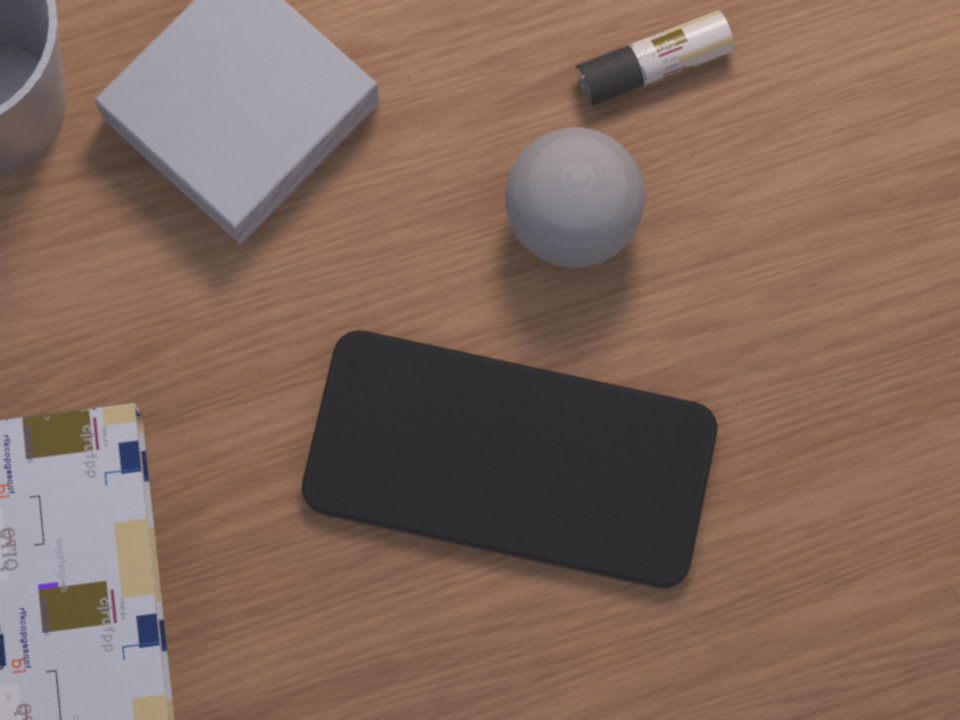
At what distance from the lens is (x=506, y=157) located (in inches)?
39.03

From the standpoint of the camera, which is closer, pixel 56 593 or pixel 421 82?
pixel 56 593

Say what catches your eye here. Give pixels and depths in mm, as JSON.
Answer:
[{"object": "battery", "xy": [654, 58], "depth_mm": 983}, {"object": "ball", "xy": [575, 197], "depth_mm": 930}]

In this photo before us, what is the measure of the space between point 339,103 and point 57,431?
175mm

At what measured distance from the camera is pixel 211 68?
0.970m

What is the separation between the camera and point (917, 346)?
976 mm

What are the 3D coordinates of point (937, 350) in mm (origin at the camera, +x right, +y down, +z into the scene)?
(189, -4, 976)

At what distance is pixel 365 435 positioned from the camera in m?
0.957

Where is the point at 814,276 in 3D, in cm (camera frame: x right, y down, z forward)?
(13.9, -3.5, 98.2)

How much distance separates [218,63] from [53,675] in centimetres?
25.6

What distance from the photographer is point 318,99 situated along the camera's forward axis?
0.967 meters

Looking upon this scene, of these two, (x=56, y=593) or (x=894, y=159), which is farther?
(x=894, y=159)

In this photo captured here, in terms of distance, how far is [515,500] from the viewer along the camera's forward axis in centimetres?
95.2

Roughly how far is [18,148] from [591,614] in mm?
297

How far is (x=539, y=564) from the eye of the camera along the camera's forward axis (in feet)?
3.133

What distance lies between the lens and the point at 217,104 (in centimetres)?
96.6

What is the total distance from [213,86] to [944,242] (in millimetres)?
310
